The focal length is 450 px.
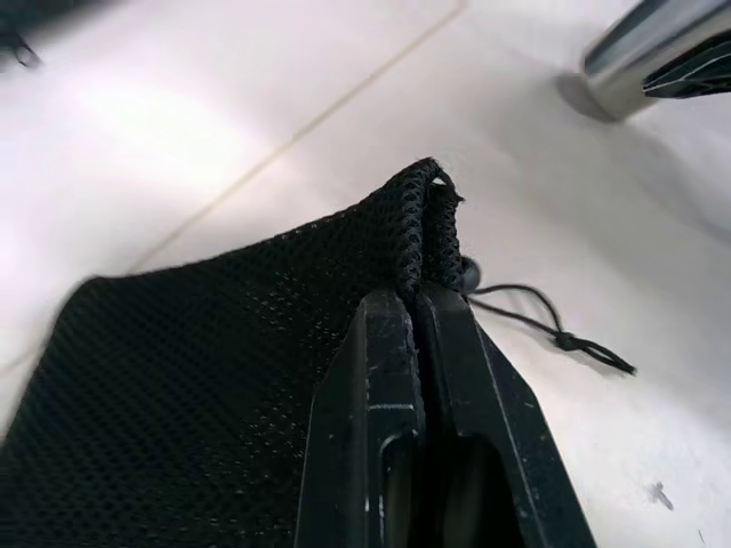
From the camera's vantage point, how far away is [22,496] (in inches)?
5.16

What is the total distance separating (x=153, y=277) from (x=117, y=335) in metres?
0.023

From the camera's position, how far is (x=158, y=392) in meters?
0.135

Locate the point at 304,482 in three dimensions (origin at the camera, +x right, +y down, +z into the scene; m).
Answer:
(-0.007, 0.025, 0.055)

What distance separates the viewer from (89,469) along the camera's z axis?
133 millimetres

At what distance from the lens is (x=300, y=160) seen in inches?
8.82

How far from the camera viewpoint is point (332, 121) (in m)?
0.239

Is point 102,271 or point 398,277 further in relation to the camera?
point 102,271

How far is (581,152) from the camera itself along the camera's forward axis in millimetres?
234

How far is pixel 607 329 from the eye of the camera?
0.182 m

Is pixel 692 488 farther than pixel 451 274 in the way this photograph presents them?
Yes

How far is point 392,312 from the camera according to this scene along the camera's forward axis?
0.253ft

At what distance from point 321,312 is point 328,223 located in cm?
2.3

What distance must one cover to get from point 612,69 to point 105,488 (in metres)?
0.283

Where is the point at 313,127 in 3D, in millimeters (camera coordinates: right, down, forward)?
(-27, -78, 236)

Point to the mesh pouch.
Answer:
[229,387]

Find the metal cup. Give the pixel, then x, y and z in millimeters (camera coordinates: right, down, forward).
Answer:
(633, 57), at (132, -108, 219)

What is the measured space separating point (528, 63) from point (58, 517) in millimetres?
308

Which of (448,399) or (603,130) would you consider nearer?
(448,399)
